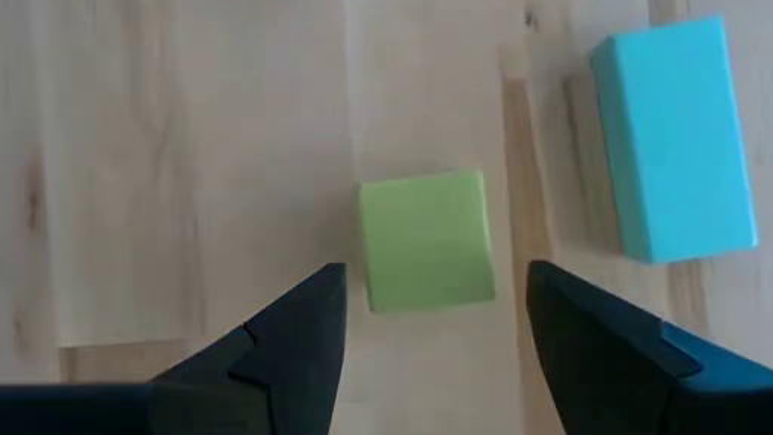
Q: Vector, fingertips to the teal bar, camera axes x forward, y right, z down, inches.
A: (0.8, 2.5, -1.3)
